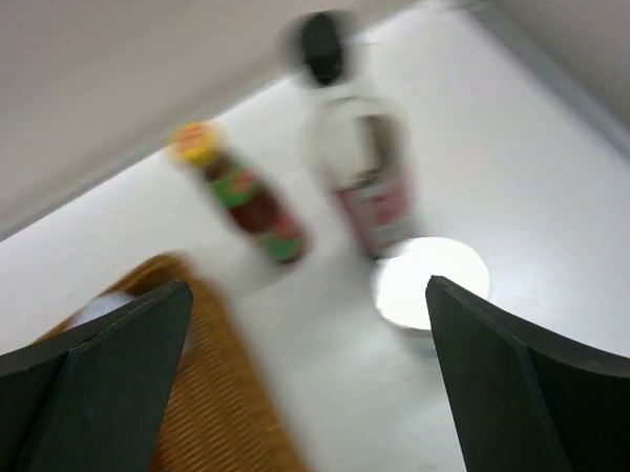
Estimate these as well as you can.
[request] 9.7cm — is pixel (571, 376) closer than that to the camera? Answer yes or no.
[reply] yes
[request] How far away does pixel (228, 374) sit from the point where this was shot?
[reply] 33.2cm
[request] How do pixel (621, 86) and pixel (520, 49) compare, which is closer to the camera?
[reply] pixel (621, 86)
[request] am i right that pixel (202, 55) is further from camera than pixel (363, 447)
Answer yes or no.
[reply] yes
[request] Checking: how far is pixel (202, 55) from pixel (95, 262)?
[reply] 28.4cm
